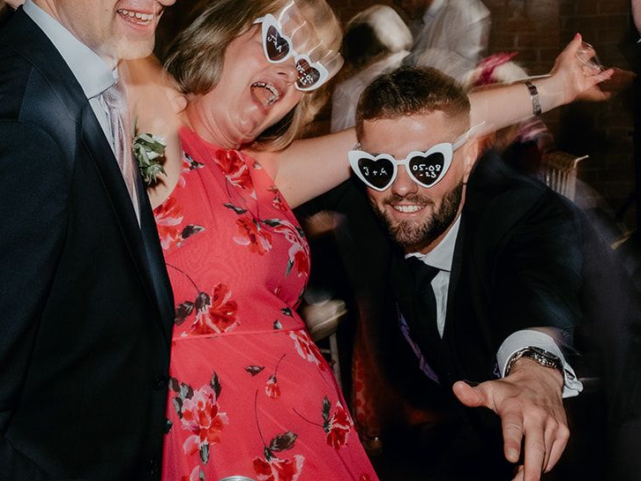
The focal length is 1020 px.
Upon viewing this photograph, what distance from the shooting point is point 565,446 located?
2.35 m

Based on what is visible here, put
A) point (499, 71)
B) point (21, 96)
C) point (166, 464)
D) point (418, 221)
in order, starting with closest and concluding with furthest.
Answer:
point (21, 96) → point (166, 464) → point (418, 221) → point (499, 71)

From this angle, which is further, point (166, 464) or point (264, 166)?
point (264, 166)

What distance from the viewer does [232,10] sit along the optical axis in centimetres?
263

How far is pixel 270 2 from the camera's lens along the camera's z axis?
2636mm

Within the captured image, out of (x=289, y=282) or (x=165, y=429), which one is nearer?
(x=165, y=429)

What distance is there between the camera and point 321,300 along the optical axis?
349 centimetres

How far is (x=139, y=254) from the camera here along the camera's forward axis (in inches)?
65.9

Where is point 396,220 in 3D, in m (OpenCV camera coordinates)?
(0.19, -0.05, 2.58)

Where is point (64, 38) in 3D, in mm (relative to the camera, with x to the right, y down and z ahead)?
(-442, -349, 1742)

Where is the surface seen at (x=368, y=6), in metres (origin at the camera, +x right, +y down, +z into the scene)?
(0.34, -1.68, 7.21)

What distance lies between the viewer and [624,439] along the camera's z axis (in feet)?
8.24

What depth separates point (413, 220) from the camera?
2558 mm

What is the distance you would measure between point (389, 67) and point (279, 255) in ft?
8.56

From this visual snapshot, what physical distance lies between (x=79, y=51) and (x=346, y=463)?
40.5 inches

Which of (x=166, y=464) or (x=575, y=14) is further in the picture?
(x=575, y=14)

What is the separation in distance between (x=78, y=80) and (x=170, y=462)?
84cm

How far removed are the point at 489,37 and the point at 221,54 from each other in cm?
445

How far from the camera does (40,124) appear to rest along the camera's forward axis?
1510 mm

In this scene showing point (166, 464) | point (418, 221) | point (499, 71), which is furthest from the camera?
point (499, 71)

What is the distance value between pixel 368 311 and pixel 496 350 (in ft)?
1.31

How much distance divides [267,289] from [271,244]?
4.1 inches

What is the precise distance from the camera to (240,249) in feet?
7.38
